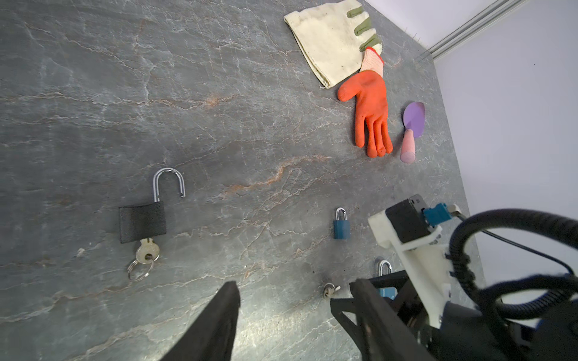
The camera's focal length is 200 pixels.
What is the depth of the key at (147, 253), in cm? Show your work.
Real size ≈ 2.1 cm
Opposite edges: (147, 238), (147, 263)
Size in the image = 263 − 238 = 25 px
Distance = focal length × real size ÷ size in the image = 200 × 2.1 ÷ 25 = 16.8 cm
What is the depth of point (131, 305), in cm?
16.7
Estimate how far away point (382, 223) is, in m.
0.183
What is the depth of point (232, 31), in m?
0.276
